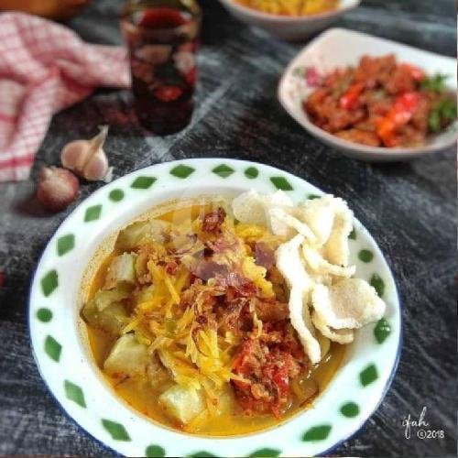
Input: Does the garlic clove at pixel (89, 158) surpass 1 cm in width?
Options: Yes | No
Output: Yes
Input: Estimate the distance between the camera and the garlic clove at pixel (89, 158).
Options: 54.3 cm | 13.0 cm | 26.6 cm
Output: 54.3 cm
